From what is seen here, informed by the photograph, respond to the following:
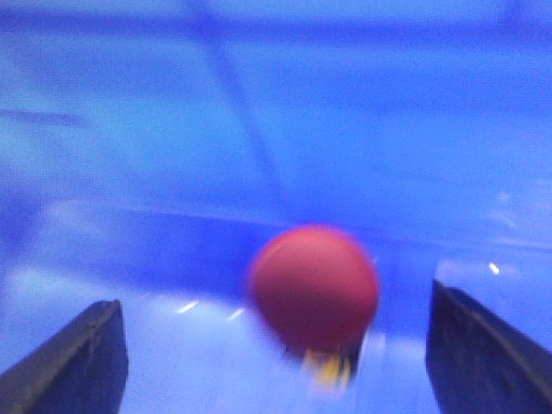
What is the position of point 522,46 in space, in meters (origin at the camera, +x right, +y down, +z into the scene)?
(0.050, -0.033, 0.107)

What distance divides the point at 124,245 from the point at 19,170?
55 millimetres

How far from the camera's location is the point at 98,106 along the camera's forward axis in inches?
6.60

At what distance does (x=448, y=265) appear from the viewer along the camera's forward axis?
0.209 metres

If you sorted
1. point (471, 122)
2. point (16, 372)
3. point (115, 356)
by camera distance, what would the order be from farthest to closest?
1. point (471, 122)
2. point (115, 356)
3. point (16, 372)

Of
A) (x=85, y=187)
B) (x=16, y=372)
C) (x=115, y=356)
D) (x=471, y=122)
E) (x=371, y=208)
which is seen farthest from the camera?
(x=85, y=187)

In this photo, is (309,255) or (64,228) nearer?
(309,255)

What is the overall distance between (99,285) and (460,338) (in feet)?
0.588

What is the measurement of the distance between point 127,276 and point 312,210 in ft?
0.303

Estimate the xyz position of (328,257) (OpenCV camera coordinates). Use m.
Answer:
(0.015, 0.014, 0.149)

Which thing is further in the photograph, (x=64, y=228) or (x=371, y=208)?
(x=64, y=228)

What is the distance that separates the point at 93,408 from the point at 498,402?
0.071 metres

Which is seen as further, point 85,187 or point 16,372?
point 85,187

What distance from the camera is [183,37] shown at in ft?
0.419

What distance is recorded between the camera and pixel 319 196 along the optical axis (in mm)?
192

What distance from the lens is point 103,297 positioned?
23.6 centimetres

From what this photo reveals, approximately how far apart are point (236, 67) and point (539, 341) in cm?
14.7

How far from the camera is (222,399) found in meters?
0.208

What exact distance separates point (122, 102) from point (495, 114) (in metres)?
0.107

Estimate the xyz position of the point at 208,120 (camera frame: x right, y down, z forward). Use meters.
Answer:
(-0.021, -0.026, 0.161)

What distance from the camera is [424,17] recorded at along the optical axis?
106 mm

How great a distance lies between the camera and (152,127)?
17.3 cm

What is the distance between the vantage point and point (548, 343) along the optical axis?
19.3 centimetres
